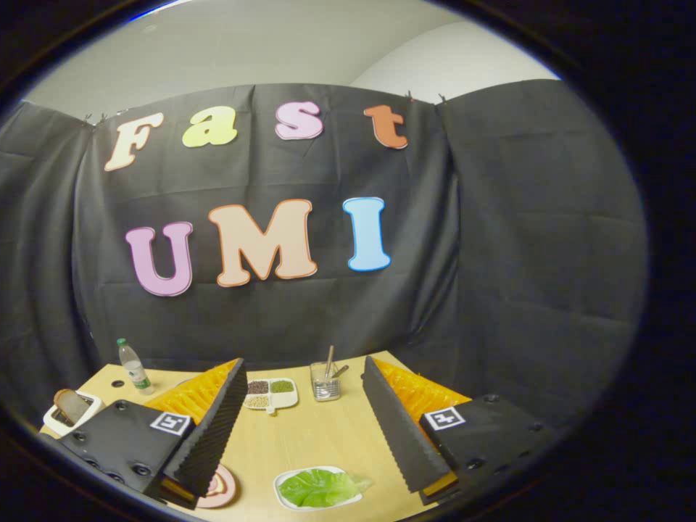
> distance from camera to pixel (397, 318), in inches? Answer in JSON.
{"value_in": 36.5}
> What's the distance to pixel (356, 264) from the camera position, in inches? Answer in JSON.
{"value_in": 35.3}
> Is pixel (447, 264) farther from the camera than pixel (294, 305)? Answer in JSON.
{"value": true}
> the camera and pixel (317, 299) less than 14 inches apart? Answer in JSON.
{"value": false}
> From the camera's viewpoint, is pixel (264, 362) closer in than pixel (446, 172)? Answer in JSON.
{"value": true}
